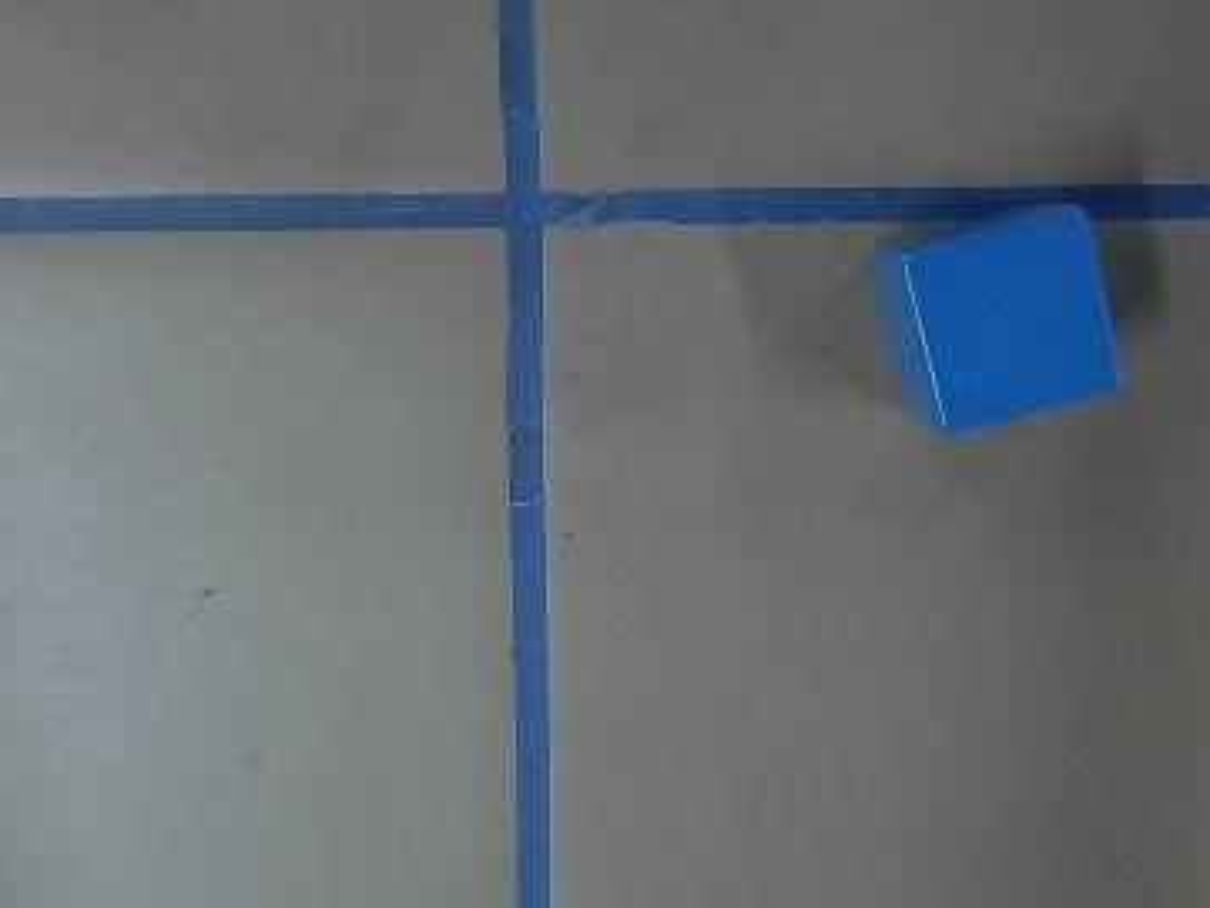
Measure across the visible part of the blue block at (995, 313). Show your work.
True size ~ 5.0 cm
Opposite edges: (973, 226), (1022, 414)
Size in the image = sqrt((1022 - 973)**2 + (414 - 226)**2) = 194 px
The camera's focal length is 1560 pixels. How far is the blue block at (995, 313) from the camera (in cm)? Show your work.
Depth = focal length * true size / size in the image = 1560 * 5.0 / 194 = 40.2 cm
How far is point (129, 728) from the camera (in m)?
0.464
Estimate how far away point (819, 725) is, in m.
0.471
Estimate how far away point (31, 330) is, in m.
0.443
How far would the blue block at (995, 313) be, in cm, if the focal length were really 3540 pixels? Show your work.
Depth = focal length * true size / size in the image = 3540 * 5.0 / 194 = 91.2 cm
